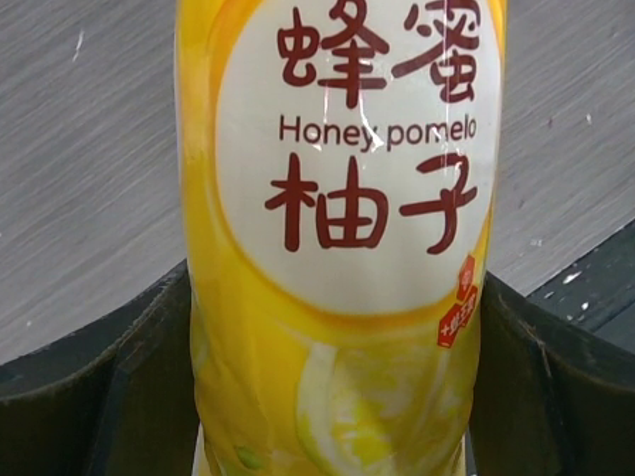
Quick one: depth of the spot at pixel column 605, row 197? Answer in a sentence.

The spot at pixel column 605, row 197 appears at a camera distance of 46.5 centimetres.

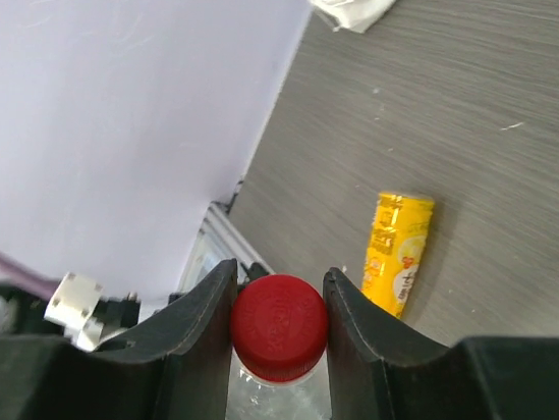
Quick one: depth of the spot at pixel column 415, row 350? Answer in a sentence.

The spot at pixel column 415, row 350 appears at a camera distance of 7.0 centimetres.

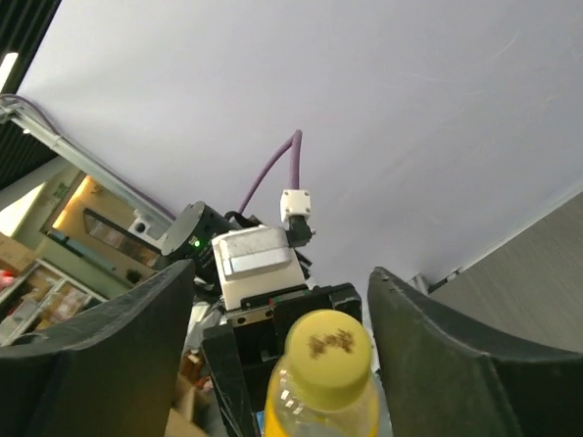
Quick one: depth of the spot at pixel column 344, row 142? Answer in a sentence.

The spot at pixel column 344, row 142 appears at a camera distance of 78.5 centimetres.

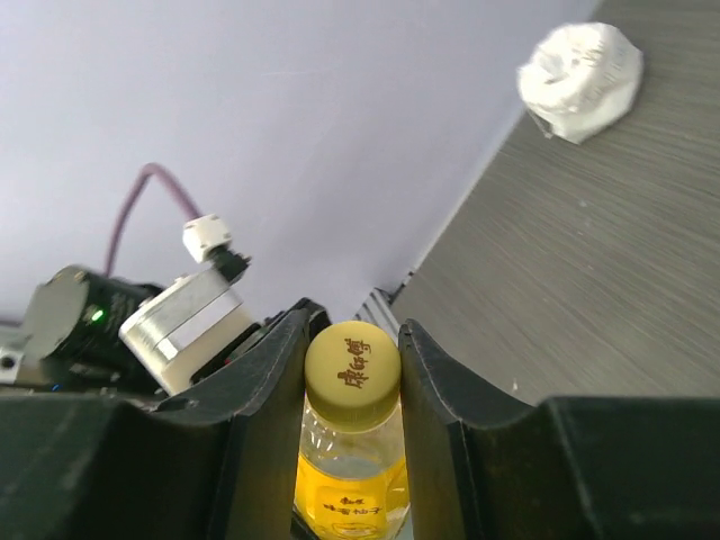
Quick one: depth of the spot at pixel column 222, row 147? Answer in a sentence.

The spot at pixel column 222, row 147 appears at a camera distance of 69.9 centimetres.

